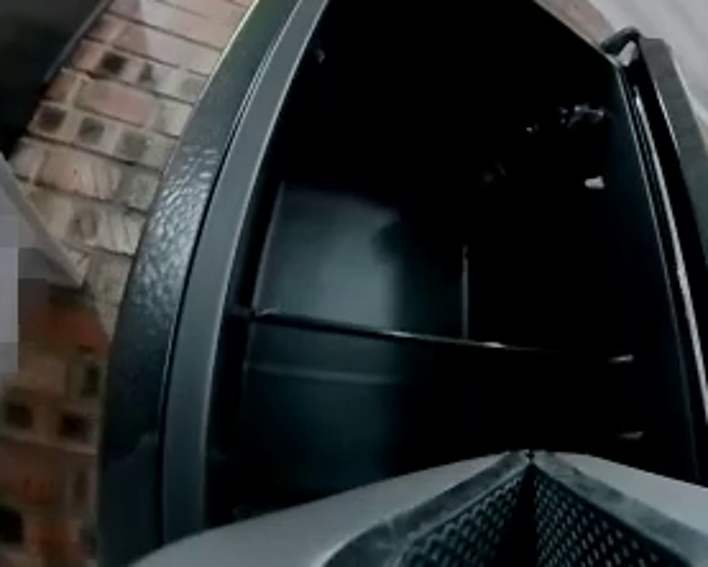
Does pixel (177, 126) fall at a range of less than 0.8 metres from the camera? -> Yes.
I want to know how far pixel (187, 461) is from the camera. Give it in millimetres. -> Relative to the camera, pixel (187, 461) sits at a depth of 128 millimetres.
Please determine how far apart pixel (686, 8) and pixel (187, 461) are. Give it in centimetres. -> Measured point to point, pixel (686, 8) and pixel (187, 461) are 293.6 centimetres apart.
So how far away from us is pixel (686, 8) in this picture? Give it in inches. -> Pixel (686, 8) has a depth from the camera of 56.3 inches.
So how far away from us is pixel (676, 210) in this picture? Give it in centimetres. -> The distance between the lens and pixel (676, 210) is 26.1 centimetres.
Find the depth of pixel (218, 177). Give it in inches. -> Pixel (218, 177) has a depth from the camera of 6.2 inches.
